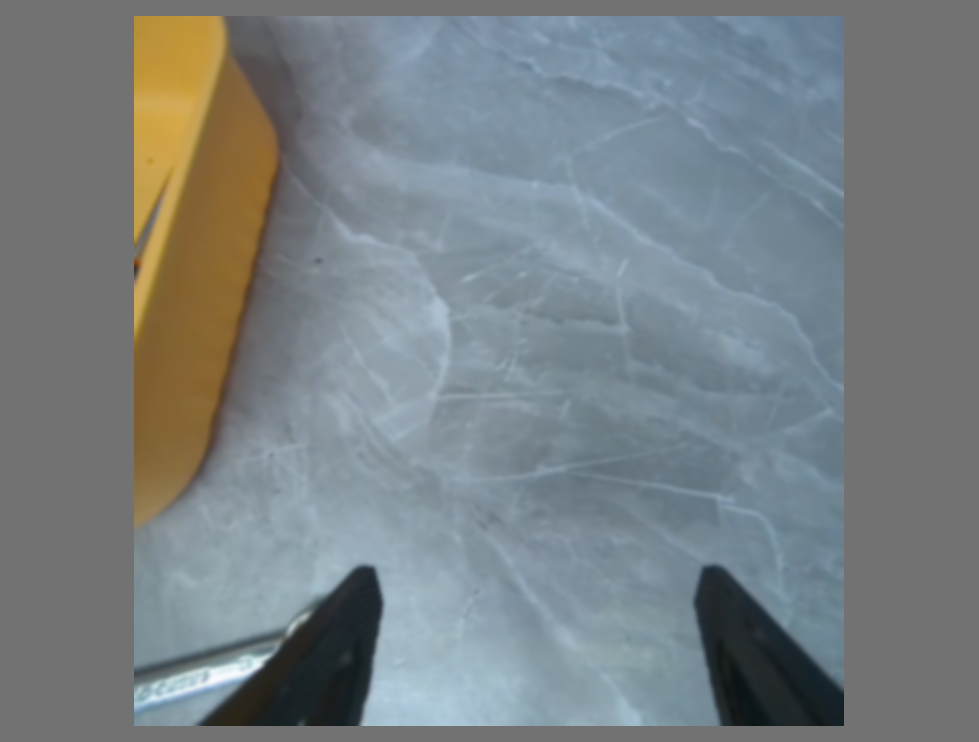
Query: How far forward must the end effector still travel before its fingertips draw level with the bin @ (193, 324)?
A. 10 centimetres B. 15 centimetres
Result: A
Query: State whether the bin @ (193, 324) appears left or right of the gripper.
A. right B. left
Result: B
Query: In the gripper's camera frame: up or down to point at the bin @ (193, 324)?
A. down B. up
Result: B
